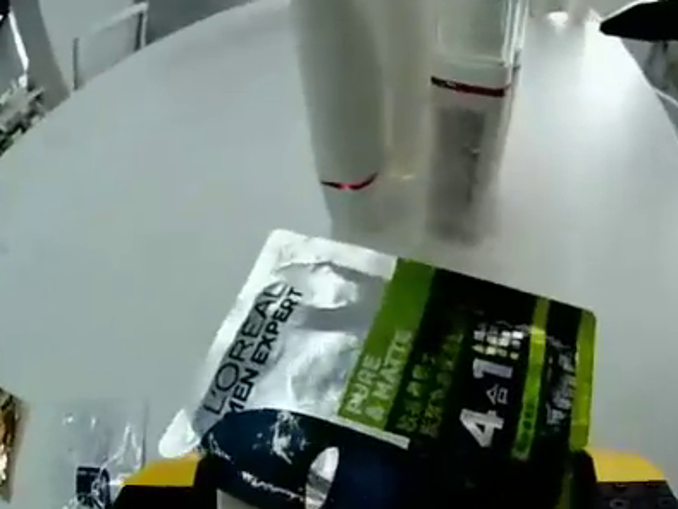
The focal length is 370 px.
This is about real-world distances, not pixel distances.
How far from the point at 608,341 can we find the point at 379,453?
11.2 centimetres

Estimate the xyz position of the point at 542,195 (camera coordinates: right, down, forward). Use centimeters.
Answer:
(12.0, -3.9, 19.2)

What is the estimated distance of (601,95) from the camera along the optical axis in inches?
11.96

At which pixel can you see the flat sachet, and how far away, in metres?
(401, 391), 0.125 metres

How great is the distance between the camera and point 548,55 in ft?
1.288

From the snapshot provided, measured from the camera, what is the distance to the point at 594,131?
24.5 cm

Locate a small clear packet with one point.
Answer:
(98, 461)

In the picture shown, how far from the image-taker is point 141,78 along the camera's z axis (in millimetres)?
522

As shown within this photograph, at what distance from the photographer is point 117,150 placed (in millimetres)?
317

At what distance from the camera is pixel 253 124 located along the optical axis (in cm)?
28.8

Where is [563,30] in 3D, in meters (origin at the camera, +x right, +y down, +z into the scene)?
(0.431, -0.486, 0.539)

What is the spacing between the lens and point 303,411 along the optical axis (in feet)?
0.407

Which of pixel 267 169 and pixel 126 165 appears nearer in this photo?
pixel 267 169

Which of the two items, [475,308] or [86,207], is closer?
[475,308]

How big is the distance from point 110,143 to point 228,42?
345 millimetres

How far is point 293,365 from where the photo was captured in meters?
0.137

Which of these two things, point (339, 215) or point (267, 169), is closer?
point (339, 215)

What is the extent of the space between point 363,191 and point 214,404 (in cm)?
11.0

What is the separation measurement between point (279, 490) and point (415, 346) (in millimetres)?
75
